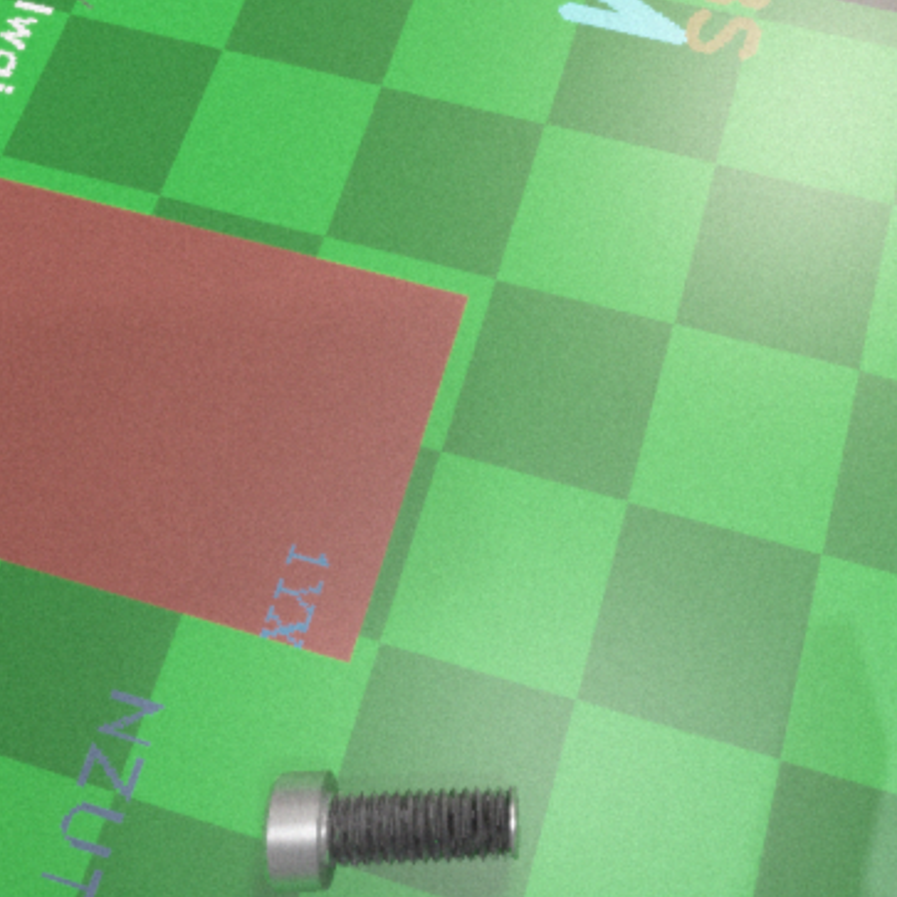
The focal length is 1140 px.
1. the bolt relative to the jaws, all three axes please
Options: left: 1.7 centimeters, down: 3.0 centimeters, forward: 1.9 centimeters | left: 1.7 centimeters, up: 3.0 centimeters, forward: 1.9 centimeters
left: 1.7 centimeters, down: 3.0 centimeters, forward: 1.9 centimeters
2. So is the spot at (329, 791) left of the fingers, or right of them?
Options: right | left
left
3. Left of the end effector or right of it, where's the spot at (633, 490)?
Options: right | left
right
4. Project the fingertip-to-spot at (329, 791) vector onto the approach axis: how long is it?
2.4 centimeters
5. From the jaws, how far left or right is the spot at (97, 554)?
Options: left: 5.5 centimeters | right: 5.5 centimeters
left: 5.5 centimeters
